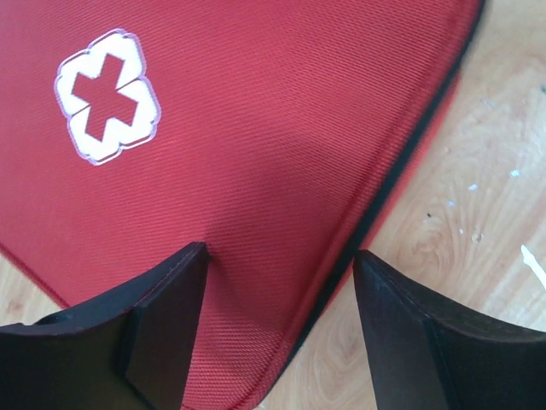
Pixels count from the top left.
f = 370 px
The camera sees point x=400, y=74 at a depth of twelve centimetres.
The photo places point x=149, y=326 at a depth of nine centimetres.
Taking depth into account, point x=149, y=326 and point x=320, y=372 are eighteen centimetres apart.
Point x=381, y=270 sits eleven centimetres from the camera.
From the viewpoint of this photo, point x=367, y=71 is twelve centimetres away.
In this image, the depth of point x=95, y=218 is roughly seventeen centimetres.
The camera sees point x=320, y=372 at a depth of twenty-four centimetres.
